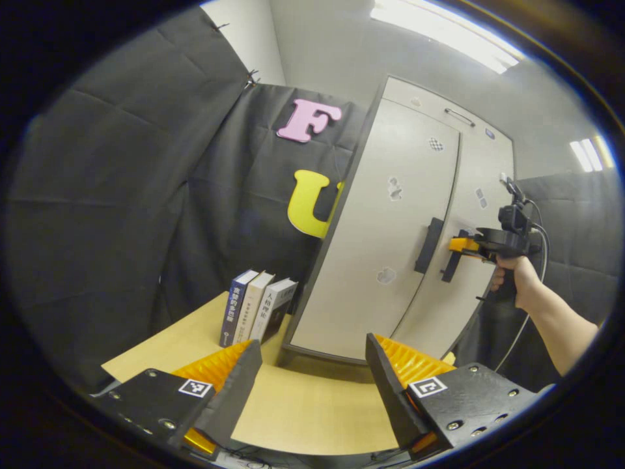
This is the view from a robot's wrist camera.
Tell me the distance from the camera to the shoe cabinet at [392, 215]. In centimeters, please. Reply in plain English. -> The range from the camera to the shoe cabinet at [392, 215] is 48.9 cm.
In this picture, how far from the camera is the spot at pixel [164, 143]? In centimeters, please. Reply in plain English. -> The depth of the spot at pixel [164, 143] is 66.8 cm.
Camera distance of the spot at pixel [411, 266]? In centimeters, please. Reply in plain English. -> The distance from the camera to the spot at pixel [411, 266] comes out to 50.0 cm.
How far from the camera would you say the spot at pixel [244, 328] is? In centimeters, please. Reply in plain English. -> From the viewpoint of this photo, the spot at pixel [244, 328] is 55.1 cm away.
